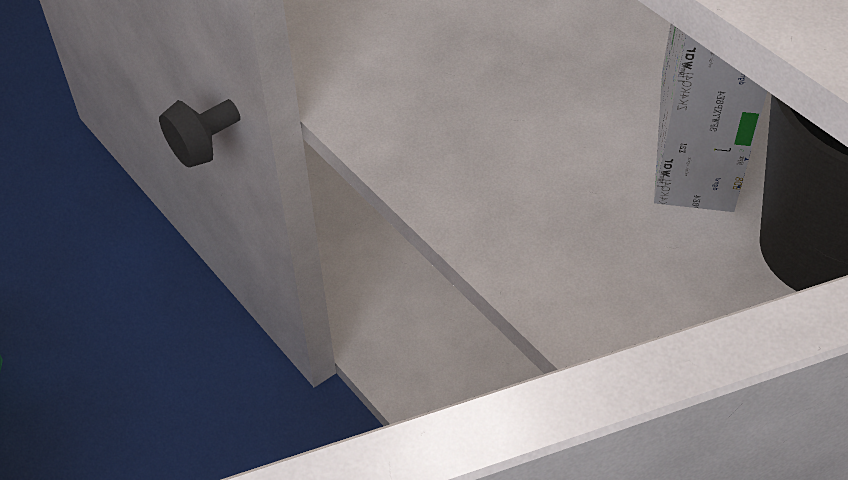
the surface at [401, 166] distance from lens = 0.465 metres
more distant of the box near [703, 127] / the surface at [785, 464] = the box near [703, 127]
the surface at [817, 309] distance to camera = 0.204 metres
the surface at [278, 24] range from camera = 0.438 metres
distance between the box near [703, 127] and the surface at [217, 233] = 0.287 metres
